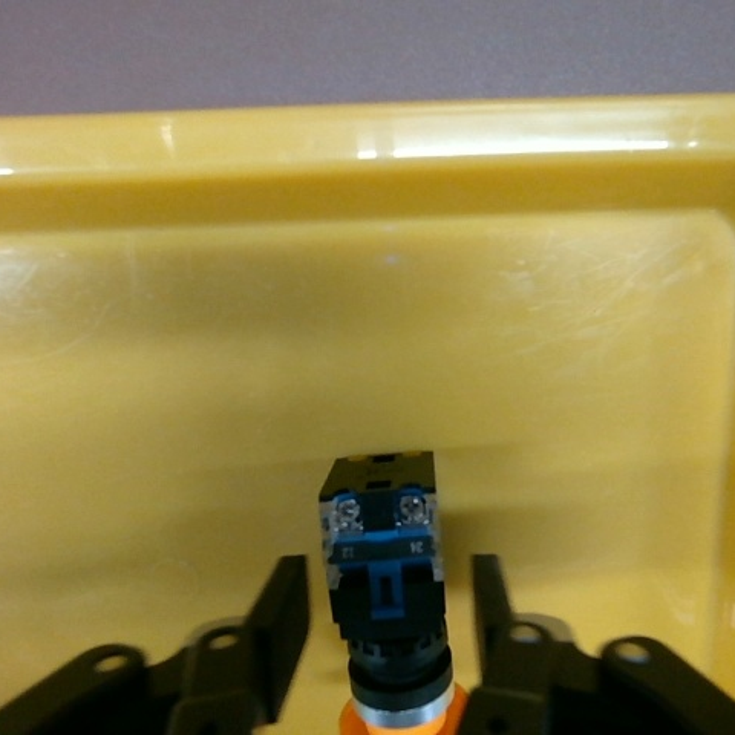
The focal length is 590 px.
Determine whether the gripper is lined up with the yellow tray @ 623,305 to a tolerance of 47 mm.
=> no
